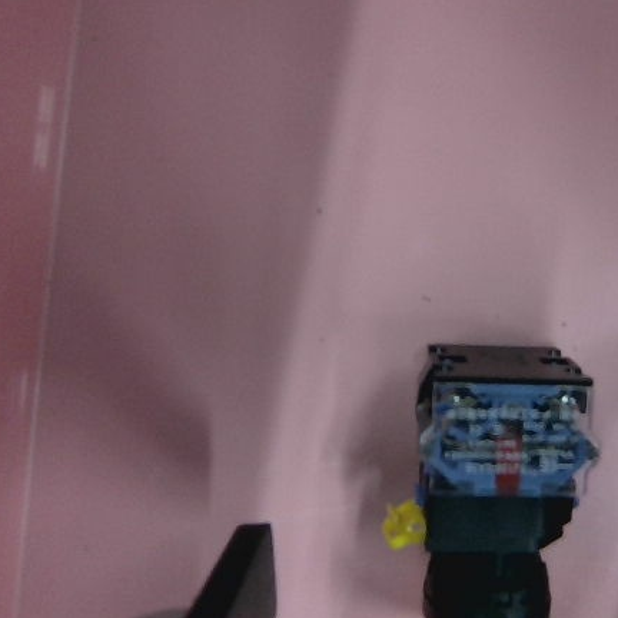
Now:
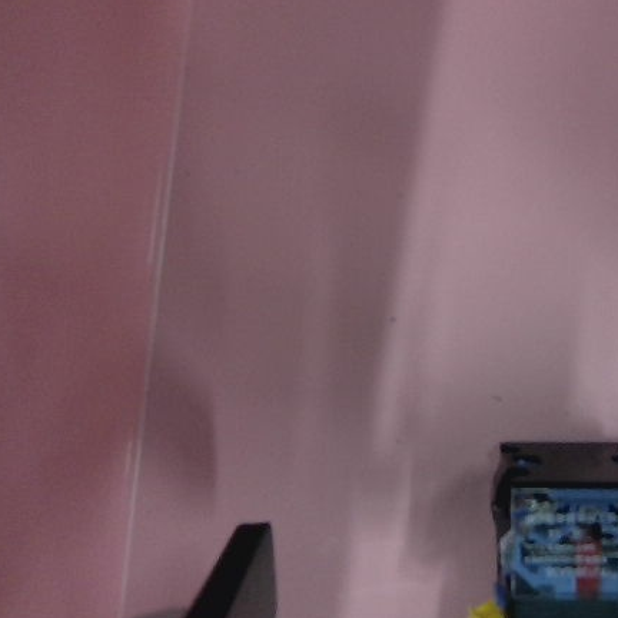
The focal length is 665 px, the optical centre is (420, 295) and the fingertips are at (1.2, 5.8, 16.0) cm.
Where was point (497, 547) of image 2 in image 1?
[418, 447]
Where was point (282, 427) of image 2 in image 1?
[197, 326]
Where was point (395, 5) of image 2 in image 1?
out of view
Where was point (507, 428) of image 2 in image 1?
[435, 330]
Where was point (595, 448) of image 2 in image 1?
[524, 351]
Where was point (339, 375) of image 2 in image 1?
[261, 270]
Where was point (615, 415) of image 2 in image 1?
[546, 321]
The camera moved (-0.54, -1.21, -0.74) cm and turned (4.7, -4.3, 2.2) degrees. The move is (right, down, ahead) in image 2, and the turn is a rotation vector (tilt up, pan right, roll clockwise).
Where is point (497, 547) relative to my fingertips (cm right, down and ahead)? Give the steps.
In image 1: (418, 447)
Lens distortion: small
With the camera's turn undone = (418, 447) rotated by (-4.7, 4.3, -2.2) degrees = (476, 505)
Disparity in y = 505 - 547 = -42 px
Pixels from centre = 505 - 295 = 210 px
Depth = (focal length * move down - pixels from centre * move ahead) / disparity = (665 * (-1.21) - 210 * (-0.74)) / (-42) = (-804.65 - (-155.4)) / (-42) = -649.25 / (-42) = 15.5 cm
Right of the camera = (x - centre x) * depth / focal length = (497 - 420) * 15.5 / 665 = 1.8 cm
Down from the camera = (y - centre y) * depth / focal length = (547 - 295) * 15.5 / 665 = 5.9 cm
From the fingertips = (right, down, depth) - fingertips = (1.8, 5.9, 15.5) - (1.2, 5.8, 16.0) = (0.6, 0.1, -0.5) cm
Between the fingers? yes
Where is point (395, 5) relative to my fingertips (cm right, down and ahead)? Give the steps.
In image 1: out of view, so can't triangulate
Depth ≈ 15.4 cm
Right of the camera = (x - centre x) * depth / focal length = (395 - 420) * 15.4 / 665 = -0.6 cm
Down from the camera = (y - centre y) * depth / focal length = (5 - 295) * 15.4 / 665 = -6.7 cm
From the fingertips = (right, down, depth) - fingertips = (-0.6, -6.7, 15.4) - (1.2, 5.8, 16.0) = (-1.8, -12.5, -0.6) cm
Between the fingers? no
